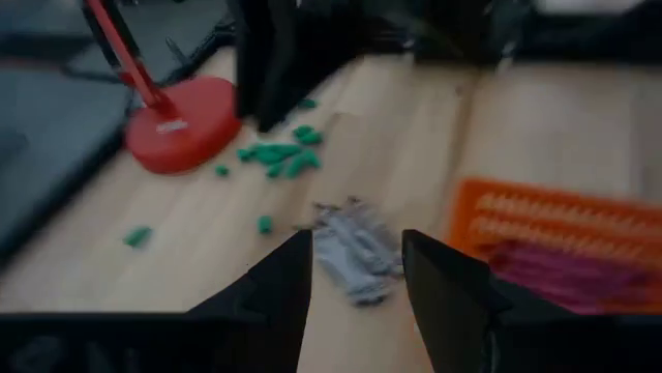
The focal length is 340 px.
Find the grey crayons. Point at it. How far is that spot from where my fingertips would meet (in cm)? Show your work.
Where the fingertips would meet: at (364, 248), depth: about 11.0 cm
Grey crayons: at (352, 249), depth: about 27.2 cm
Ahead = object depth - fingertip depth = 27.2 - 11.0 = 16.2 cm
Right of the fingertips: about 0.5 cm
Down from the fingertips: about 2.9 cm
Distance = sqrt(ahead^2 + right^2 + down^2) = sqrt(16.2^2 + 0.5^2 + 2.9^2) = 16.5 cm
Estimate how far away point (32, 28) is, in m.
3.212
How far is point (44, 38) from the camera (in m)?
3.007
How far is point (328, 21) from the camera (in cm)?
15.1
